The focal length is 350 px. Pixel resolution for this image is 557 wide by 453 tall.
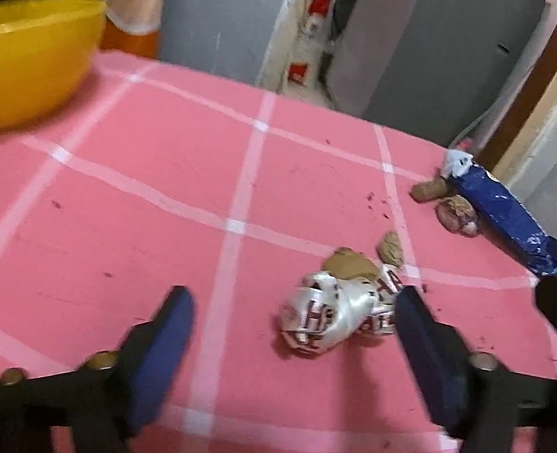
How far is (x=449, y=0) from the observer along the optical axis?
30.61 inches

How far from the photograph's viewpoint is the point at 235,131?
9.15 inches

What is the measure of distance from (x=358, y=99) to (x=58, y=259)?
3.812 feet

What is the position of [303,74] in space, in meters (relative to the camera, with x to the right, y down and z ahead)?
(0.111, -0.701, 1.481)

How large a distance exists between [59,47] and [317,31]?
57.40 inches

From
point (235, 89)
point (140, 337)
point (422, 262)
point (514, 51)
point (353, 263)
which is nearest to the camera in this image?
point (140, 337)

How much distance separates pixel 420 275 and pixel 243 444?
0.14m

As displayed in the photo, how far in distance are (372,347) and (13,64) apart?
0.724ft

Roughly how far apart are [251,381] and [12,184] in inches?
5.73

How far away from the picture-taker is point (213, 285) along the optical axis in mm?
148

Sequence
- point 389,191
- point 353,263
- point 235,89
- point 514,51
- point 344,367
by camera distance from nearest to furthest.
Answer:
1. point 344,367
2. point 353,263
3. point 389,191
4. point 235,89
5. point 514,51

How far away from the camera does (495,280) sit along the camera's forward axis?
0.20 meters

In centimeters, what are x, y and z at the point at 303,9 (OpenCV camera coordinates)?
(4.4, -40.6, 55.4)

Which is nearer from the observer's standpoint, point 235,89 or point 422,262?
point 422,262

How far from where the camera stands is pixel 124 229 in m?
0.15

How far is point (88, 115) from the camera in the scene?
0.18 metres

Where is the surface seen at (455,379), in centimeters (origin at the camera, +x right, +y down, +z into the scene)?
(4.1, 3.7, 6.7)

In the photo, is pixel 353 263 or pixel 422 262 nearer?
pixel 353 263

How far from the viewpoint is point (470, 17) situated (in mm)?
813

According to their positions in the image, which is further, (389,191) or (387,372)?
(389,191)

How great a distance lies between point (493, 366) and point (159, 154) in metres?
0.19

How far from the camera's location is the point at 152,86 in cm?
22.8

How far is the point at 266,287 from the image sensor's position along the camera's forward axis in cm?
15.7
